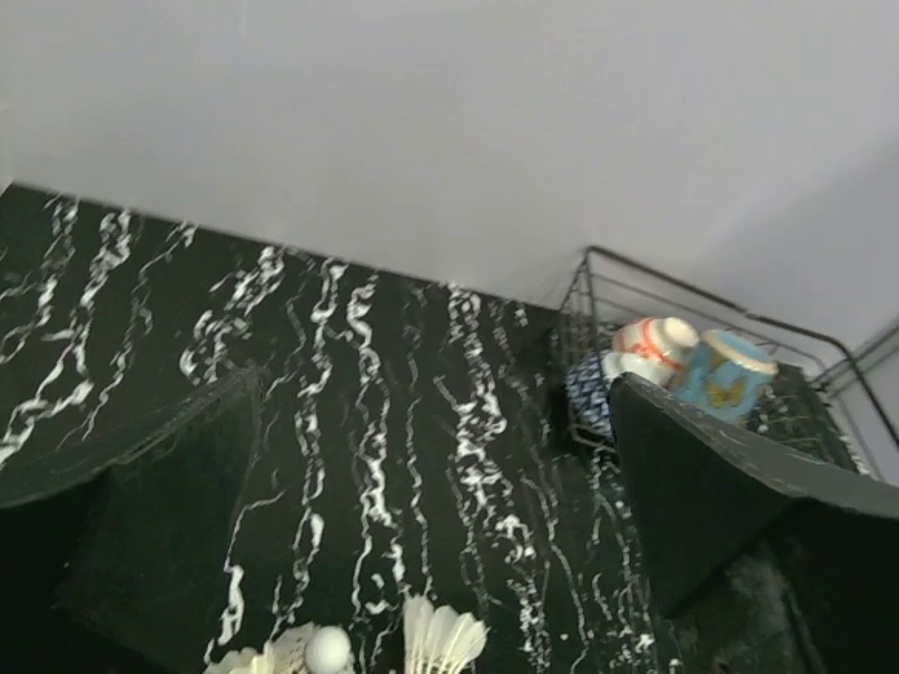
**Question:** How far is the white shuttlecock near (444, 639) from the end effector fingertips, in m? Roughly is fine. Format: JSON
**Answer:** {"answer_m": 0.35}

